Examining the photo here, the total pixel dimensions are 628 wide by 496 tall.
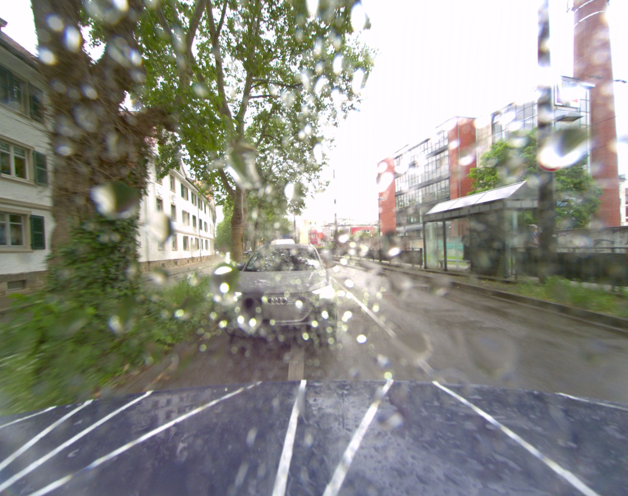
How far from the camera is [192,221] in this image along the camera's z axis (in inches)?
1265

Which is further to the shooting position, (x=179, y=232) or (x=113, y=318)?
(x=179, y=232)

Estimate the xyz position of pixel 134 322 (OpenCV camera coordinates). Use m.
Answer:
(-2.58, 1.06, 3.53)

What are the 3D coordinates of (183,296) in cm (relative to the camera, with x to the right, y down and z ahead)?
(-329, 122, 625)

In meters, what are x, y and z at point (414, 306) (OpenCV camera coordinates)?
(2.63, 1.55, 6.87)

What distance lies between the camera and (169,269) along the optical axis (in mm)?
22904

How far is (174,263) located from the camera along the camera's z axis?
24822mm

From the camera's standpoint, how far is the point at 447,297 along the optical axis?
7.90m

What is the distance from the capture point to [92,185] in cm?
328

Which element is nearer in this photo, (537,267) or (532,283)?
(537,267)

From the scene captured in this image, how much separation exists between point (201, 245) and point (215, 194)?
1938cm

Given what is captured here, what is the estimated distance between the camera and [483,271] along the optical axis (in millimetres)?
9299

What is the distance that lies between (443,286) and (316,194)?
39.3 feet

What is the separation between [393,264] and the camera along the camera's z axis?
16113mm

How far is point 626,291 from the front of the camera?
5820 mm

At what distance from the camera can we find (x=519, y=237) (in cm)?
850

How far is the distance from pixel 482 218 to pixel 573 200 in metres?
28.1

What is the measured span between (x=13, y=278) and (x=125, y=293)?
11.4m

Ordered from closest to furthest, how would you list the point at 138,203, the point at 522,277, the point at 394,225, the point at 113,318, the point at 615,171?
the point at 113,318
the point at 138,203
the point at 522,277
the point at 615,171
the point at 394,225

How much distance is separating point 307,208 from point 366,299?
52.7 ft

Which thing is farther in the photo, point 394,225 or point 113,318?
point 394,225

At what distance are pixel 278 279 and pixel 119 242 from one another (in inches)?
92.2

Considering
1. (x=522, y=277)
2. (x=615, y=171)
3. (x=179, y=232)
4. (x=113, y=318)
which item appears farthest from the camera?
(x=615, y=171)
